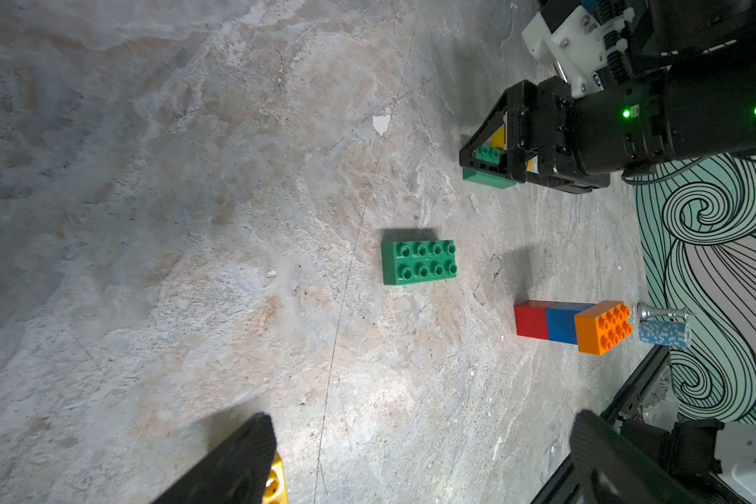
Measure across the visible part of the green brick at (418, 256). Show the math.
True span ≈ 3.0 cm
Edge pixels: (417, 241), (420, 281)
Span in pixels = √((420 − 417)² + (281 − 241)²) = 40 px
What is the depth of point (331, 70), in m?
0.23
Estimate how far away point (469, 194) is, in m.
0.32
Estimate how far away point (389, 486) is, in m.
0.24
